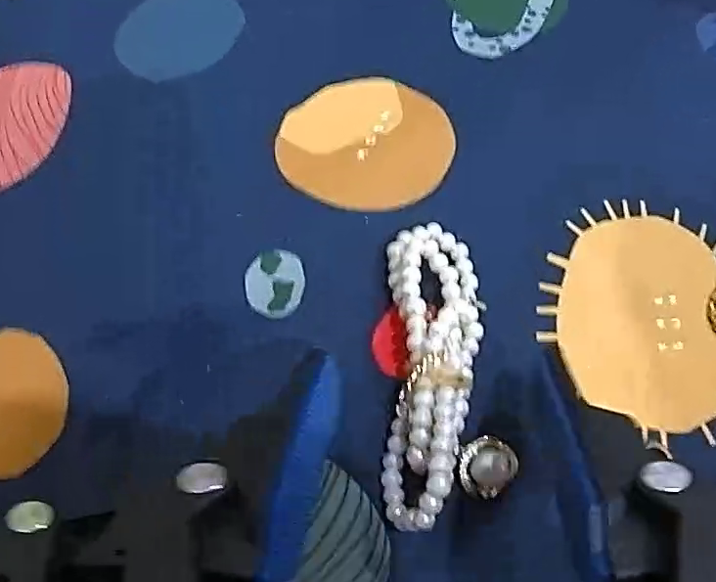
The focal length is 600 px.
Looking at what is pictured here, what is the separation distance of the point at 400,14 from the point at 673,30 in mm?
104

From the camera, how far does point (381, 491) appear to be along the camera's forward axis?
121 mm

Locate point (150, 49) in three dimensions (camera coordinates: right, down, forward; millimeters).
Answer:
(-64, -70, 163)

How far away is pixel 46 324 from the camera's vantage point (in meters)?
0.13

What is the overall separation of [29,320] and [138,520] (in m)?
0.08

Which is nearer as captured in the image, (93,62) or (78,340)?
(78,340)

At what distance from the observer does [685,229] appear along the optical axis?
0.15 m

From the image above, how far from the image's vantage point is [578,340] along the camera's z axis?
0.14m

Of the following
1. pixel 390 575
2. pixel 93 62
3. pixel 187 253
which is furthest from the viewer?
pixel 93 62

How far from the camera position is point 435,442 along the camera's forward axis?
12.0cm

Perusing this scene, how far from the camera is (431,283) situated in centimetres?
14.0

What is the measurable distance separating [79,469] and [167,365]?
0.103 feet

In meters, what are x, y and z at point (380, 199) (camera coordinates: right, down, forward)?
(0.006, -0.023, 0.148)

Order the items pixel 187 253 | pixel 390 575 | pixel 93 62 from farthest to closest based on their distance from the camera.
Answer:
pixel 93 62 → pixel 187 253 → pixel 390 575

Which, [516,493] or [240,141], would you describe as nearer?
[516,493]

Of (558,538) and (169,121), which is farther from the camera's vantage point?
(169,121)

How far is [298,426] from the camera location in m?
0.09

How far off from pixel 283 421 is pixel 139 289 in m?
0.06

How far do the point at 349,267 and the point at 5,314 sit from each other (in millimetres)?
86

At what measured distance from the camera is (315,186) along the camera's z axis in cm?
14.8

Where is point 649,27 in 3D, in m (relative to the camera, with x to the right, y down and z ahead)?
(0.105, -0.094, 0.184)

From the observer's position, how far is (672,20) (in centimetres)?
18.6

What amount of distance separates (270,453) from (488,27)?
0.15 m
